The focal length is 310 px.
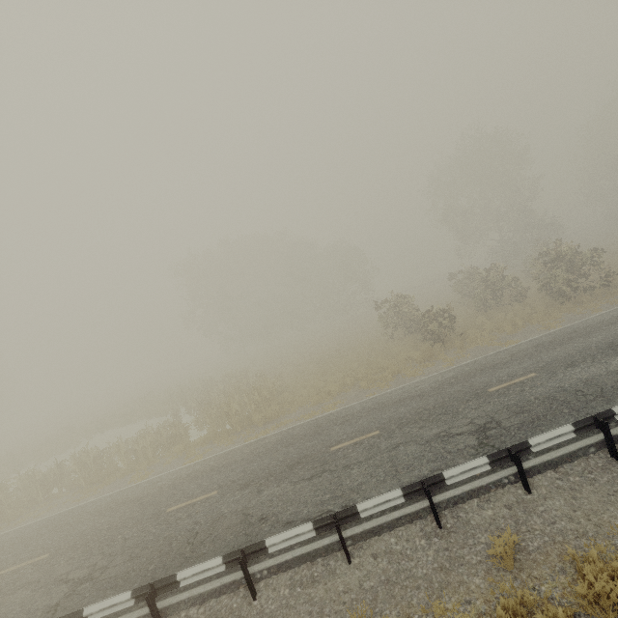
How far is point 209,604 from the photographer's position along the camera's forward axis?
650 cm

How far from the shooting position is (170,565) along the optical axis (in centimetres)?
781

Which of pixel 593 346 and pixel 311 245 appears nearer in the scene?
pixel 593 346

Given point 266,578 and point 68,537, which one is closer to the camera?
point 266,578

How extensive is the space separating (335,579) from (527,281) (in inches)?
1221

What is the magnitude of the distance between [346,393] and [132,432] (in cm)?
2273

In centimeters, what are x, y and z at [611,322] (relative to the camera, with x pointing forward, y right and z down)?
(1298, 1271, 55)

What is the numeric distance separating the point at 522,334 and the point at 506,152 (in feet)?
101

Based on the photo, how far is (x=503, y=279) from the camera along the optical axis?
2172 cm

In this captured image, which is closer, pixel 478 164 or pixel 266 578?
pixel 266 578

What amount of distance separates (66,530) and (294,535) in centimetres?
1065

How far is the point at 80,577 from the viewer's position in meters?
8.51

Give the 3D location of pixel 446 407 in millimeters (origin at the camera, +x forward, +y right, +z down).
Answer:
(10617, 4728, 3401)

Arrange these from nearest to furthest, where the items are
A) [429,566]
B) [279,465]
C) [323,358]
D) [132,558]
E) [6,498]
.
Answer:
[429,566] < [132,558] < [279,465] < [6,498] < [323,358]

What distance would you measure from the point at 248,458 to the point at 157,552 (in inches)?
167

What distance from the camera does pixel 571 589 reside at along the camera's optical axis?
15.2 ft

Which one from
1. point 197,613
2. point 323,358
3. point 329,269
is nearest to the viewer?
point 197,613

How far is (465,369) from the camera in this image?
13484 millimetres

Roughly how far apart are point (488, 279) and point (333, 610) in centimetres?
2178

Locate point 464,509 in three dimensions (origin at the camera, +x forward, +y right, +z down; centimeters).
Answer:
(663, 335, 430)

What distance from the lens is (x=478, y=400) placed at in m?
10.4
